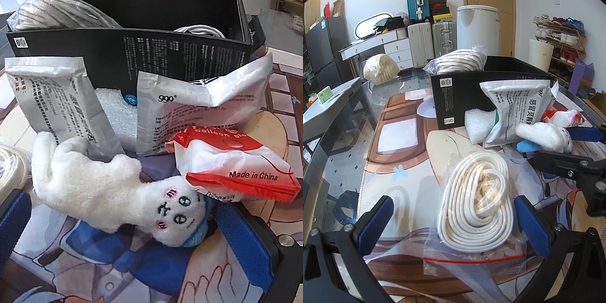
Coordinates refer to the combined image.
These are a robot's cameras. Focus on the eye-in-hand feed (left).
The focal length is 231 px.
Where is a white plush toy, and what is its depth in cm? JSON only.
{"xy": [112, 192], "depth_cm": 9.9}
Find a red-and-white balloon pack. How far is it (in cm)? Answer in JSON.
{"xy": [235, 162], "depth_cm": 8.4}
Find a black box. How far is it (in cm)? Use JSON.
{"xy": [149, 49], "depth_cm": 12.3}
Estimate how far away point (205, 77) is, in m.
0.122
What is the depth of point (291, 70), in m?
0.194
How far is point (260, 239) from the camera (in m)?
0.066
